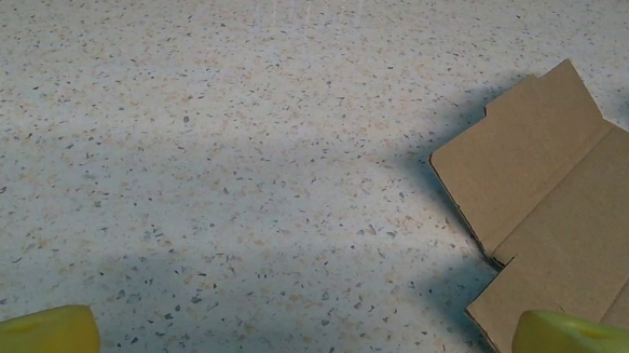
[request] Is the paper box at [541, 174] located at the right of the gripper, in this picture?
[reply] yes
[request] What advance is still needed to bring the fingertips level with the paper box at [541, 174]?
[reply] approx. 5.7 in
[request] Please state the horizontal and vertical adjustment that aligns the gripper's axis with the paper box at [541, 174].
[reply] 5.3 in right and 1.3 in down
